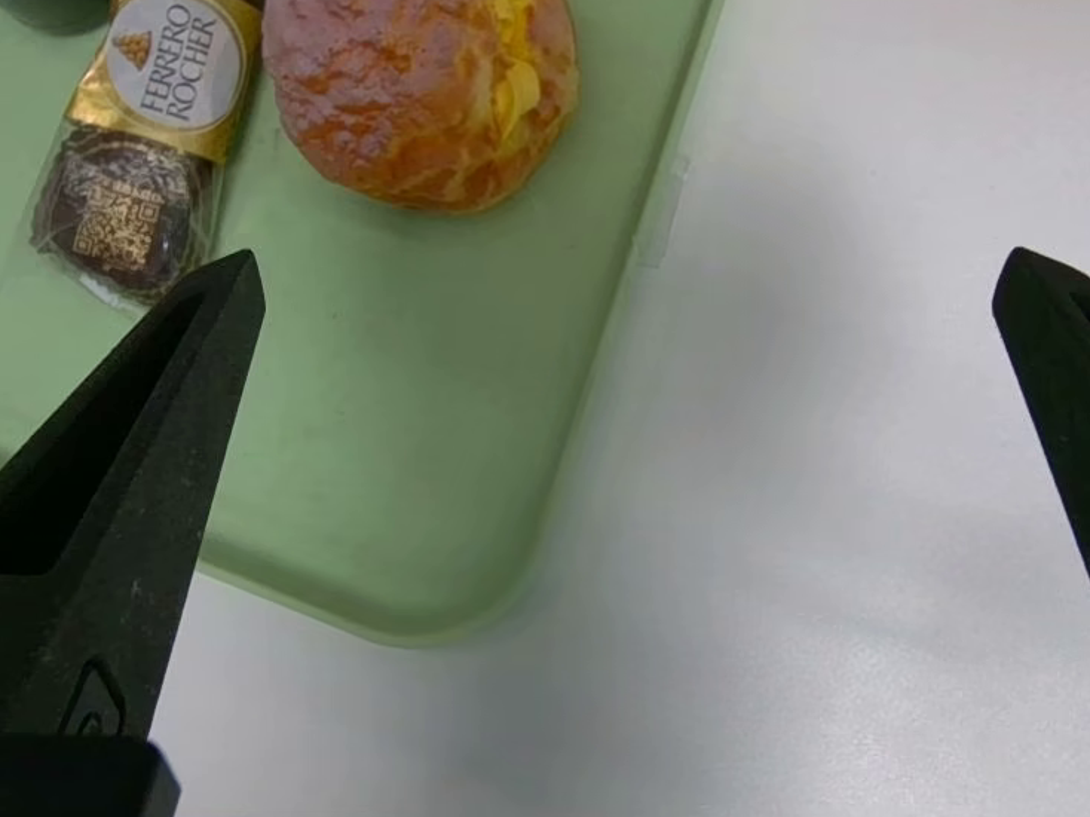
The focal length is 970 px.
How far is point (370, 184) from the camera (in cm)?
22.9
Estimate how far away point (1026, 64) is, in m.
0.245
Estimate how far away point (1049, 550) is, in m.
0.226
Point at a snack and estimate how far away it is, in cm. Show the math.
Position in the image: (419, 28)
Endpoints: (265, 54), (575, 54)
Size in the image = 575 − 265 = 310 px
Physical size ≈ 7.2 cm
Depth = focal length × physical size / size in the image = 970 × 7.2 / 310 = 22.5 cm
